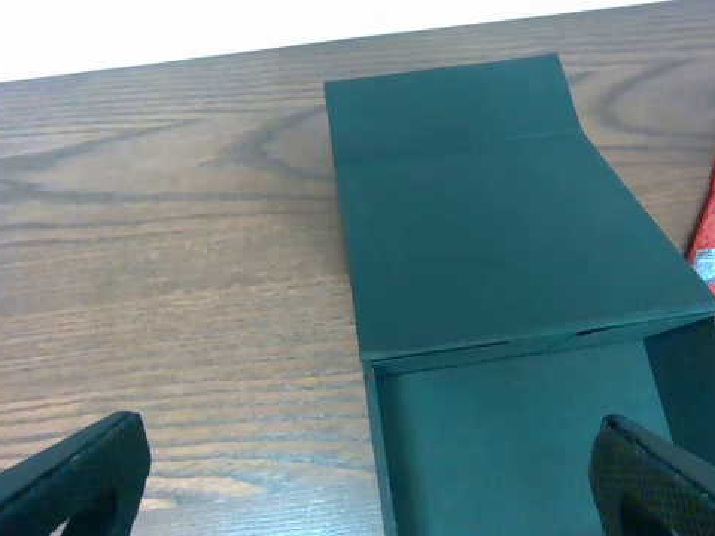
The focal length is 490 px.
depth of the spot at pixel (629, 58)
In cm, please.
40.6 cm
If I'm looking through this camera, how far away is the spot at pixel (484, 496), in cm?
31.0 cm
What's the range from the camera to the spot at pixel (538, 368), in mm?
332 mm
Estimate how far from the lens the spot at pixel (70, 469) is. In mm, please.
73 mm
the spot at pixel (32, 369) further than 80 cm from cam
no
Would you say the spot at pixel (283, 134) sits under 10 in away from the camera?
no
